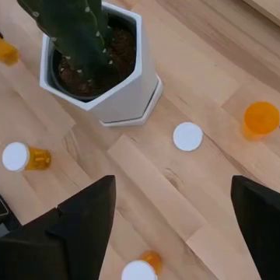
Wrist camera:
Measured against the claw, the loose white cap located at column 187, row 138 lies right.
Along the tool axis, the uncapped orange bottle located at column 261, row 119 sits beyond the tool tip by 20.7 centimeters.
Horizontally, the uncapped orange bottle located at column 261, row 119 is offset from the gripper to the right.
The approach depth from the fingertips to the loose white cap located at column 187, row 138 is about 27.5 centimeters.
